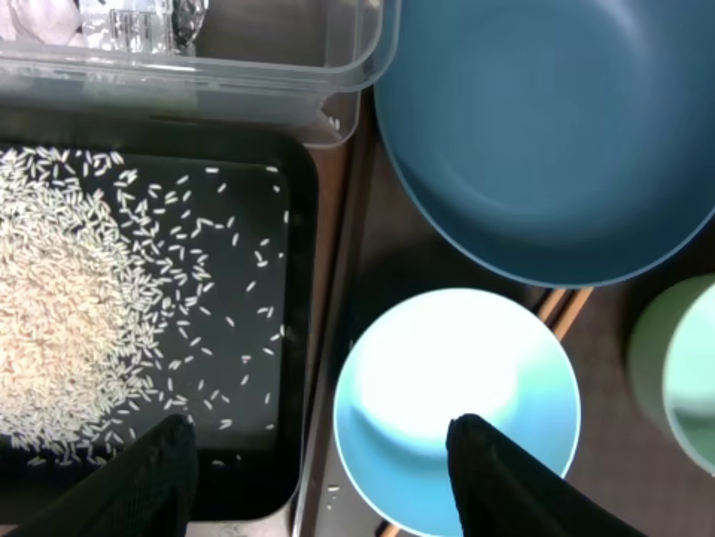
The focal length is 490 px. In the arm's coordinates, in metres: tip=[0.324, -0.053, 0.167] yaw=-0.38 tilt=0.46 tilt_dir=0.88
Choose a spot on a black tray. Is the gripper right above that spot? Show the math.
Black tray: at (285, 224)
Going straight down, the gripper lands at: (268, 324)
Gap right in the image: about 0.008 m
Gap up in the image: about 0.056 m
Image right, in the arm's axes = (cos(yaw), sin(yaw)) = (cos(-0.38), sin(-0.38)) = (0.929, -0.371)
Image up, in the arm's axes = (-sin(yaw), cos(yaw)) = (0.371, 0.929)
Move = gap right * image right + gap up * image up = 0.008 * (0.929, -0.371) + 0.056 * (0.371, 0.929) = (0.028, 0.049) m
New position = tip + move = (0.324, -0.053) + (0.028, 0.049) = (0.352, -0.004) m
Length of the move = sqrt(0.028^2 + 0.049^2) = 0.056 m
Lined up (within 0.02 m)? 0.056 >= 0.02, so no
